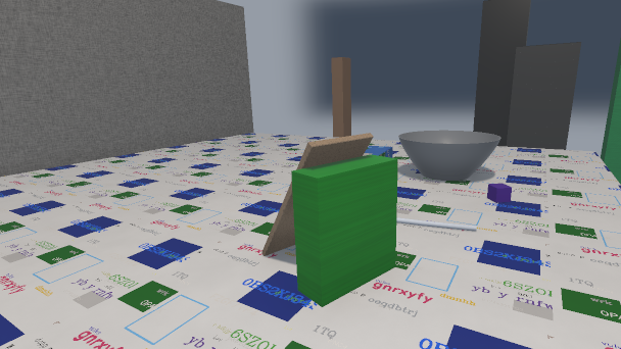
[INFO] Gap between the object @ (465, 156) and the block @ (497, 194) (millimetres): 69 mm
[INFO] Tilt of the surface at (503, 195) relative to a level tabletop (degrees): 90 deg
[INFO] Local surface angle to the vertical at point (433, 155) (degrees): 30 deg
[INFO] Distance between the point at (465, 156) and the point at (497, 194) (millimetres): 93 mm
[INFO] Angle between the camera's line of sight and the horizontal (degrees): 14 deg
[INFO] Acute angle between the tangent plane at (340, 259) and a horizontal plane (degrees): 90 deg
